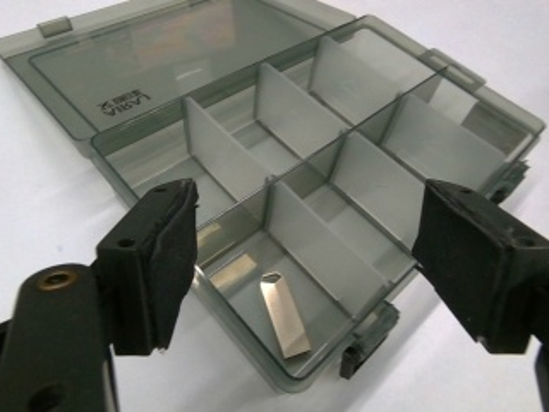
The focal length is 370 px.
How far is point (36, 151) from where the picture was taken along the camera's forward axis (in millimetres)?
203

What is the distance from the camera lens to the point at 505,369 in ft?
0.532

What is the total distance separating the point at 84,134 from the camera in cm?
18.5

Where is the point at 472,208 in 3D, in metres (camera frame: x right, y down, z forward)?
(0.046, 0.001, 0.085)

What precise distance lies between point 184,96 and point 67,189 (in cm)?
7.7

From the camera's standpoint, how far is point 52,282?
6.7cm

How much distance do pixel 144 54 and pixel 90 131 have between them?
0.306ft

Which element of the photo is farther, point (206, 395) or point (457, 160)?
point (457, 160)

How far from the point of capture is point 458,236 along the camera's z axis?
85 mm

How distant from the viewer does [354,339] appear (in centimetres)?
12.6

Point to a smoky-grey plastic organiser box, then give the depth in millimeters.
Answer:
(400, 129), 214 millimeters

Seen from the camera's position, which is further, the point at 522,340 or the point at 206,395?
the point at 206,395

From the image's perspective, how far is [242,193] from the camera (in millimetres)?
185

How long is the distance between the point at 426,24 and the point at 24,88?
1.038 feet

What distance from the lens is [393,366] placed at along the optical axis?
15.8 centimetres

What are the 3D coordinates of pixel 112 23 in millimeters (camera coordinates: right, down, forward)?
(-115, -130, 267)

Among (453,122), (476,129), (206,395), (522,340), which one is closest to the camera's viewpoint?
(522,340)

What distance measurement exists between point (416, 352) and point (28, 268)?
17.6 cm
